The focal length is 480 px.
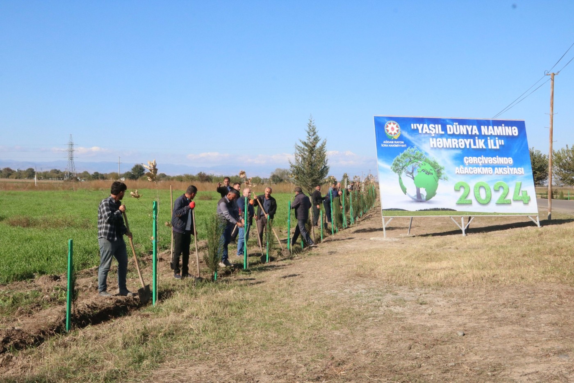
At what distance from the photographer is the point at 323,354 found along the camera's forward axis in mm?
5027

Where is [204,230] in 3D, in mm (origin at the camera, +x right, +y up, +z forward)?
(-2845, -1334, 16516)

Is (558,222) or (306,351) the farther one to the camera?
(558,222)

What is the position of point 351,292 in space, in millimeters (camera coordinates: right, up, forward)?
(1059, -1664, 7871)

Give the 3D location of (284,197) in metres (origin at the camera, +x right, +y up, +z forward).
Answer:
(-0.21, -0.54, 44.75)

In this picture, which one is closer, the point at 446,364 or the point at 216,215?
the point at 446,364

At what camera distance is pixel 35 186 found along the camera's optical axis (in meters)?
52.0

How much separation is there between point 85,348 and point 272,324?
7.28 ft

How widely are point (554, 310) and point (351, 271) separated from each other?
403 cm

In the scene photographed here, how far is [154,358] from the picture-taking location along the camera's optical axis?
4.97 metres

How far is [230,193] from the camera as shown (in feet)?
33.4

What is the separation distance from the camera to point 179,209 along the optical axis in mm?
8781

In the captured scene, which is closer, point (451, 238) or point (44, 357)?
point (44, 357)

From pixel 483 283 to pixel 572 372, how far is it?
4.07 meters

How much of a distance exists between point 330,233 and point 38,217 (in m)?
12.5

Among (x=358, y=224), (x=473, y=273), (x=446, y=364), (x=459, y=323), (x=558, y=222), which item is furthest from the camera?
(x=358, y=224)

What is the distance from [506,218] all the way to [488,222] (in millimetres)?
2051

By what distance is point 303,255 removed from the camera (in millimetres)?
12570

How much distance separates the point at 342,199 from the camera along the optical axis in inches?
746

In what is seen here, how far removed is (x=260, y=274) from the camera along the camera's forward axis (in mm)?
9672

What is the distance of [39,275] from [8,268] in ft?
1.98

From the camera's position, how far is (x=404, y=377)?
14.2 ft

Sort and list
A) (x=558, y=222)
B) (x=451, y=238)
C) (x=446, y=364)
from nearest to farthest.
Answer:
(x=446, y=364) → (x=451, y=238) → (x=558, y=222)
